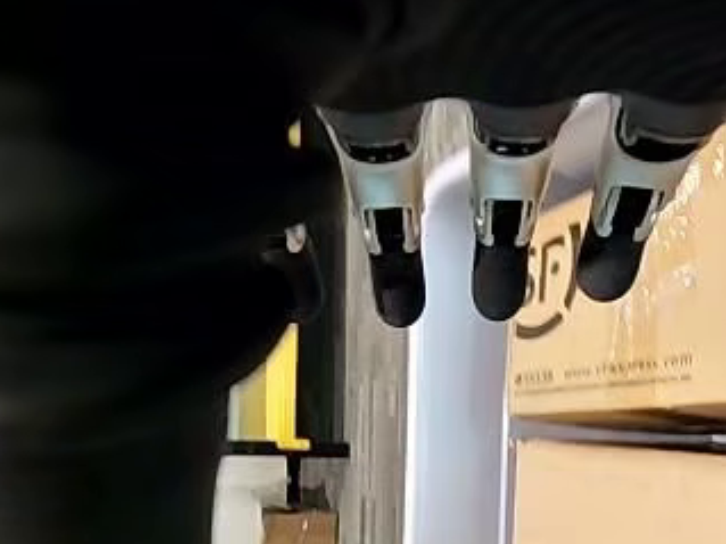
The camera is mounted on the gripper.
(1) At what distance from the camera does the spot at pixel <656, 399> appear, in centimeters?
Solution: 31.6 cm
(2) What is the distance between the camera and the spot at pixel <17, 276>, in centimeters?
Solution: 5.3 cm
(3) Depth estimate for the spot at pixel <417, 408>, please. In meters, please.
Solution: 0.445 m
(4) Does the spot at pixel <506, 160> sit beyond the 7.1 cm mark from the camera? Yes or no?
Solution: yes
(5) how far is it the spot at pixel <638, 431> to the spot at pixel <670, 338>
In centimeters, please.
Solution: 8.7 cm
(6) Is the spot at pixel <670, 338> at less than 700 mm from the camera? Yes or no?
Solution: yes
